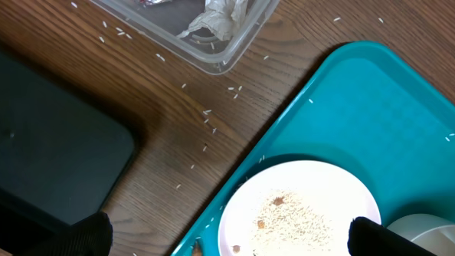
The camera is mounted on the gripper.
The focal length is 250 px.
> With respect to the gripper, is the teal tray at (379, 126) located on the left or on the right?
Right
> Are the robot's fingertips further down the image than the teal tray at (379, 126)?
Yes
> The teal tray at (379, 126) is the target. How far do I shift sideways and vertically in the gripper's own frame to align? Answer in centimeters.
Right by 17 cm; down by 4 cm
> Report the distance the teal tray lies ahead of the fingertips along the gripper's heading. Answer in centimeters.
19 cm
